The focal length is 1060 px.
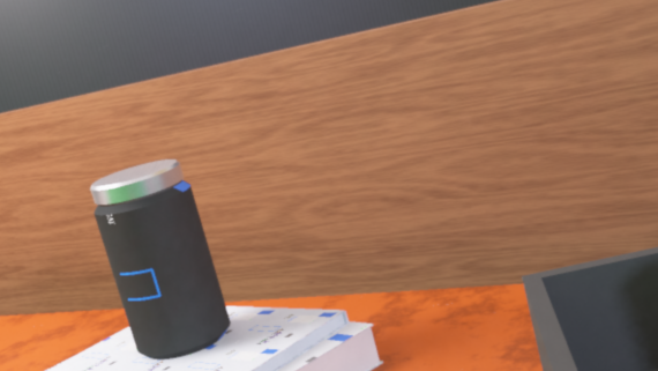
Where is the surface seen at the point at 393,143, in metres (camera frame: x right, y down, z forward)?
(0.058, -0.038, 0.975)

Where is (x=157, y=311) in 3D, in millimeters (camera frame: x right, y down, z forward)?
(-123, 90, 755)

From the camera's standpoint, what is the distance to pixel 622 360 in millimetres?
647

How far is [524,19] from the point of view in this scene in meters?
0.881

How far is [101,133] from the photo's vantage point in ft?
3.759

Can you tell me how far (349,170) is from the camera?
1.007 metres

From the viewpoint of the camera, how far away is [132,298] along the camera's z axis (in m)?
0.760

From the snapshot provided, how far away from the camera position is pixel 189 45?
278.7 cm

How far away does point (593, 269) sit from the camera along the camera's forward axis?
0.636 m

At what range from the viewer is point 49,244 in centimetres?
124.0

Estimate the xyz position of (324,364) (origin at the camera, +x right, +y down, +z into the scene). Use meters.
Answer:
(-0.003, 0.125, 0.737)

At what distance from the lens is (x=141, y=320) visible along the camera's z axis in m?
0.762
